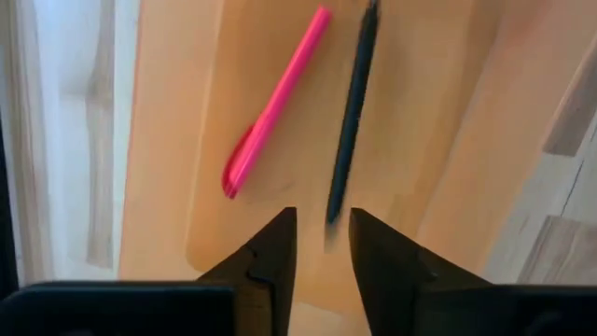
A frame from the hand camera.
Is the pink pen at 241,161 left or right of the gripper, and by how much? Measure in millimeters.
52 millimeters left
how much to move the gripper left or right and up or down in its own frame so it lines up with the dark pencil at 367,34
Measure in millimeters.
31 millimeters right; 71 millimeters up
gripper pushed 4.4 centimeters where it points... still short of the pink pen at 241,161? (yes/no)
yes
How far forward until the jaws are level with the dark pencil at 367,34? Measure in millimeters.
roughly 104 millimeters
